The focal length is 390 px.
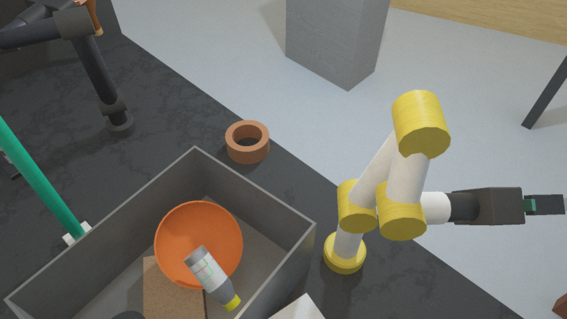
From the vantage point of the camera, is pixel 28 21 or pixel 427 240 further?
pixel 427 240

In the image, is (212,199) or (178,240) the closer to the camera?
(178,240)

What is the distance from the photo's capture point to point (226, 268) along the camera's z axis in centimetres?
75.8

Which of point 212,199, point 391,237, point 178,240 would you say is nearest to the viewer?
point 391,237

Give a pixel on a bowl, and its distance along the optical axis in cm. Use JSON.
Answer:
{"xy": [193, 233], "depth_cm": 77.9}

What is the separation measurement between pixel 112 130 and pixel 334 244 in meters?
0.640

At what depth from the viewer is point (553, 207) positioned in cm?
59.1

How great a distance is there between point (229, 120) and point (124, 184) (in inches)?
12.61

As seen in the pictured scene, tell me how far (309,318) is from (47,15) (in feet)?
3.211

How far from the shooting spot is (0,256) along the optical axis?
824 millimetres

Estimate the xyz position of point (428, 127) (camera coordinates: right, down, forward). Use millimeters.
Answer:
(179, -40, 488)

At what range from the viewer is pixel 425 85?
257.1 centimetres

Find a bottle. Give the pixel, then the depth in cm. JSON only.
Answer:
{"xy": [212, 278], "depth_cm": 68.2}

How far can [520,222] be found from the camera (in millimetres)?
586

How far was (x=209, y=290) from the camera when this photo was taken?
68.5cm

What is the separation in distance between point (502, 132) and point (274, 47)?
1.573m

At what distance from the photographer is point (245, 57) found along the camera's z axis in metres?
2.748

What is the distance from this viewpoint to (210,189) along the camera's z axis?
887mm

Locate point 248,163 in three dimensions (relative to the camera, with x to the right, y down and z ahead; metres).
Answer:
(-0.088, 0.010, 0.990)
